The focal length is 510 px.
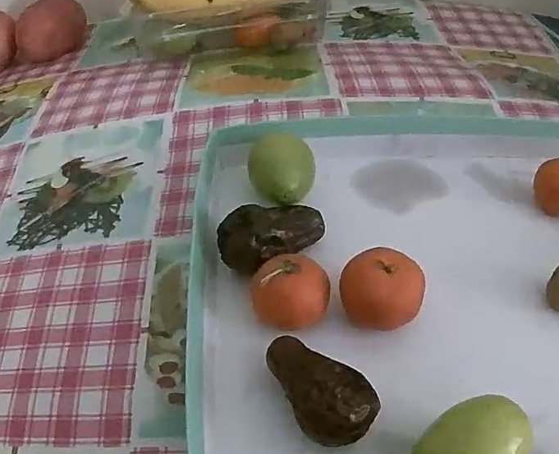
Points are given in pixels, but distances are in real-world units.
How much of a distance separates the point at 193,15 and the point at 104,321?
278 mm

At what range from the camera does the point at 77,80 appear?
44.2 cm

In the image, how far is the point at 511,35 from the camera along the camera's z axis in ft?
1.596

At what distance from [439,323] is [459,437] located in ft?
0.261

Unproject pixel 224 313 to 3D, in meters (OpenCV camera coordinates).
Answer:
(-0.028, 0.043, 0.248)

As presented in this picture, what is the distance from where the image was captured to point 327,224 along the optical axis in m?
0.286

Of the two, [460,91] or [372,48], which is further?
[372,48]

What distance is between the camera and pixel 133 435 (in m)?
0.207

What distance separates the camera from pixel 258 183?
28.0 cm

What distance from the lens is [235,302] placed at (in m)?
0.252

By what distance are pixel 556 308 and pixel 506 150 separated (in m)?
0.134

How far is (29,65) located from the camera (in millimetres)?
504

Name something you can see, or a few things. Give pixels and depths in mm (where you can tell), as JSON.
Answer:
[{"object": "clear container", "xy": [236, 28]}, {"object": "bench", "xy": [39, 342], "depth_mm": 245}]

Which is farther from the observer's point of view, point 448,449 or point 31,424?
point 31,424

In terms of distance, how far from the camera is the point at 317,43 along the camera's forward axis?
1.504ft

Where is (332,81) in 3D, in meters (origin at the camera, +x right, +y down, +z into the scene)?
(0.041, -0.118, 0.392)

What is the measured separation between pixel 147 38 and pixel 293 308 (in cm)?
31.9

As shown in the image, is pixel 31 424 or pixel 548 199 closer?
pixel 31 424
